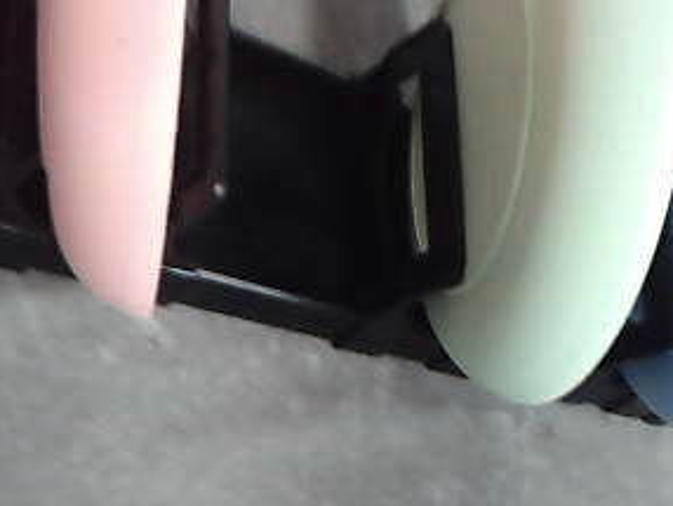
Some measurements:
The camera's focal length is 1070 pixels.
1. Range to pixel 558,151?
314 mm
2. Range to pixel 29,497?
328 mm
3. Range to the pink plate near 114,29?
220 mm
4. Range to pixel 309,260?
427 mm
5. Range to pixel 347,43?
492 mm
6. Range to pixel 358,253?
441 mm
